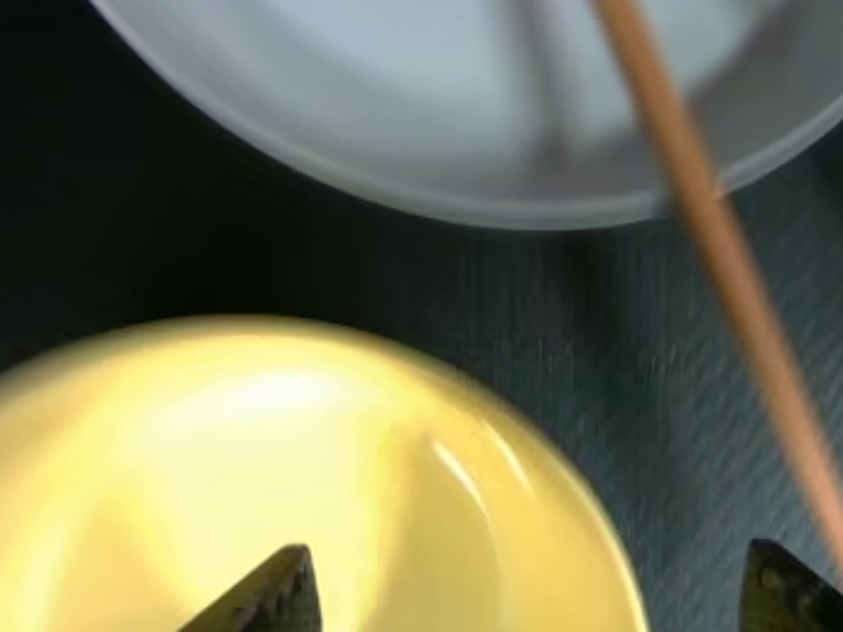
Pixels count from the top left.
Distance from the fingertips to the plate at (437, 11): 11.4 cm.
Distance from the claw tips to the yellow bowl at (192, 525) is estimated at 9.0 cm.
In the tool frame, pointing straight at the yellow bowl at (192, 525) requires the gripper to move down.
